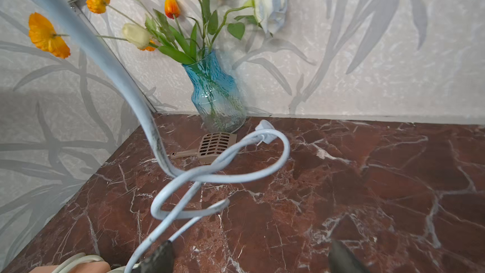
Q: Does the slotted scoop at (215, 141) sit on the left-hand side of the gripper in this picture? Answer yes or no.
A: Yes.
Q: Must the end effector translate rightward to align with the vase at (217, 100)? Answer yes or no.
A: No.
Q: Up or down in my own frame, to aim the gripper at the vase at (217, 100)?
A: Down.
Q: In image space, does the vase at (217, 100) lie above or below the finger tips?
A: Above.
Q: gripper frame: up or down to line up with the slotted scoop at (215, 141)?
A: Down.
